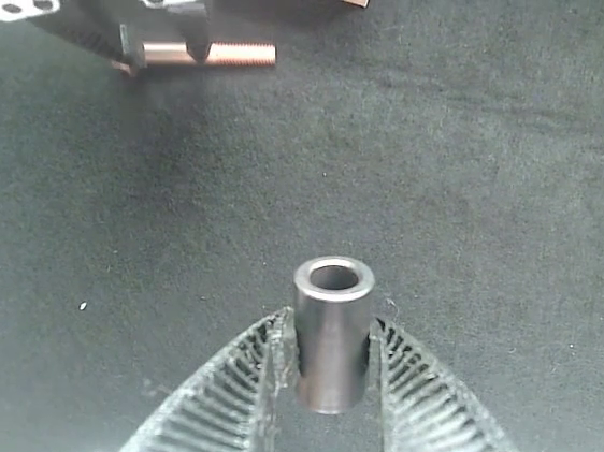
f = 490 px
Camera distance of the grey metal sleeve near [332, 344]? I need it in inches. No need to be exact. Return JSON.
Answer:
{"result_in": 5}
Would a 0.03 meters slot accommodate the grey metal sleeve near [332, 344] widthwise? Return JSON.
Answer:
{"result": true}
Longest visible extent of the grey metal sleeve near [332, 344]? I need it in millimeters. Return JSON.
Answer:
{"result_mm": 42}
